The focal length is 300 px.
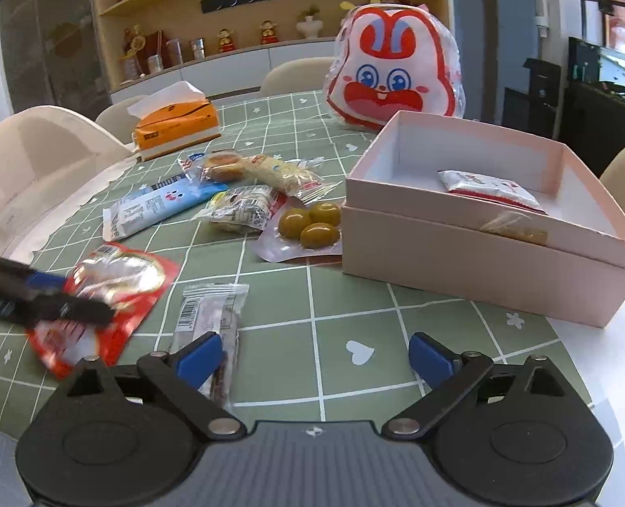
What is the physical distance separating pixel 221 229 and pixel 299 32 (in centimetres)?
147.7

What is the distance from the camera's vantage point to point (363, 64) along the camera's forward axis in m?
0.379

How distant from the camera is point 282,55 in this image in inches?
44.27

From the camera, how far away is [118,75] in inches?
45.04

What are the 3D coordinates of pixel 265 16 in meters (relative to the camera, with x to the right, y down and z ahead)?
(-0.237, -1.208, 1.190)

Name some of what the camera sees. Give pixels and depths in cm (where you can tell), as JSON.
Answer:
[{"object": "olive pack", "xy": [310, 228], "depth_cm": 22.5}, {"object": "small clear packet", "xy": [514, 228]}, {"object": "open pink box", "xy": [474, 251], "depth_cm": 15.0}, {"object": "rabbit-face bag", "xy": [396, 76], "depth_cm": 36.6}, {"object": "small clear-wrapped bar", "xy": [212, 316]}, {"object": "white-red packet", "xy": [490, 188], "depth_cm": 20.9}]

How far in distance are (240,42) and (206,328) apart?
1.600 meters

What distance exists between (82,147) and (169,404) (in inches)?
25.21

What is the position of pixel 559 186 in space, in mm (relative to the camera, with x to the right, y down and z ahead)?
(267, -76, 243)

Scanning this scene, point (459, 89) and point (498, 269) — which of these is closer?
point (498, 269)

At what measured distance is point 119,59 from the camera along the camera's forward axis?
111.9 centimetres

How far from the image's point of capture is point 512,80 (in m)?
1.970

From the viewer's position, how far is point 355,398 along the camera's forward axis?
0.432ft

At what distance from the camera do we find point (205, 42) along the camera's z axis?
48.62 inches

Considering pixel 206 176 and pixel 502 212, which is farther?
pixel 206 176

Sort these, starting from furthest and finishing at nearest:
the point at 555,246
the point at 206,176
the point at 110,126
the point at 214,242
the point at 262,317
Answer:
the point at 110,126, the point at 206,176, the point at 214,242, the point at 262,317, the point at 555,246

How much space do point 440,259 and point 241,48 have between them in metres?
1.596

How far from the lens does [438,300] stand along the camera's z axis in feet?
0.566
